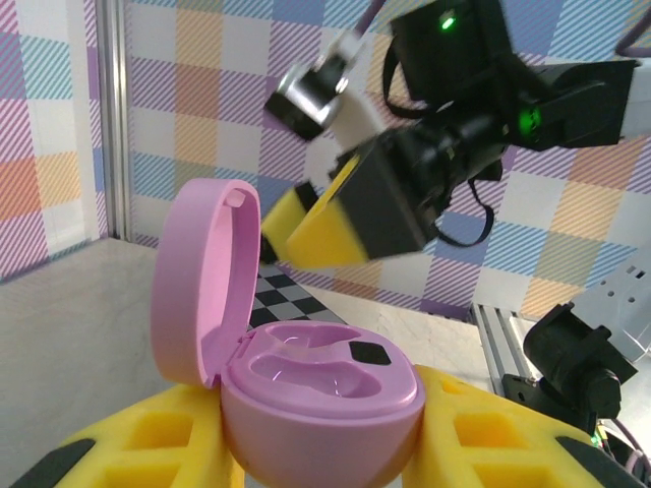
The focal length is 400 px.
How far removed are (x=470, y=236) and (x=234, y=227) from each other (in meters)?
0.675

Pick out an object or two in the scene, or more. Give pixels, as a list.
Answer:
- pink charging case (317, 390)

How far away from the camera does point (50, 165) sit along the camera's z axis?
0.667 meters

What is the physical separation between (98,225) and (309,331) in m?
0.840

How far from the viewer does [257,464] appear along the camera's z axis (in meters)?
0.065

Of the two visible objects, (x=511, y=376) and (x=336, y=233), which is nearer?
(x=336, y=233)

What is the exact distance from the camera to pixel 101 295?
59.2cm

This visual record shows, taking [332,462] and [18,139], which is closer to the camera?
[332,462]

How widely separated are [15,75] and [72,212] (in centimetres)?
24.5

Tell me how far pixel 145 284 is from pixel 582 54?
75.7cm

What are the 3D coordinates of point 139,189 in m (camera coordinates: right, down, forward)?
(-0.374, -0.116, 0.826)

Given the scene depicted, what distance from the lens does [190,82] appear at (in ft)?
2.393

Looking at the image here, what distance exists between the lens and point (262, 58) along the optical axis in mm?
688

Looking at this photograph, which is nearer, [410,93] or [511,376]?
[410,93]

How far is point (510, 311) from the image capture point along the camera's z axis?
2.411ft

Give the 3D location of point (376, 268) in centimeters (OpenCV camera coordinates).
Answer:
(10.9, 4.5, 76.7)

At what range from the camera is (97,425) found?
0.209 feet

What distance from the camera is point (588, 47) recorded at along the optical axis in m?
0.583
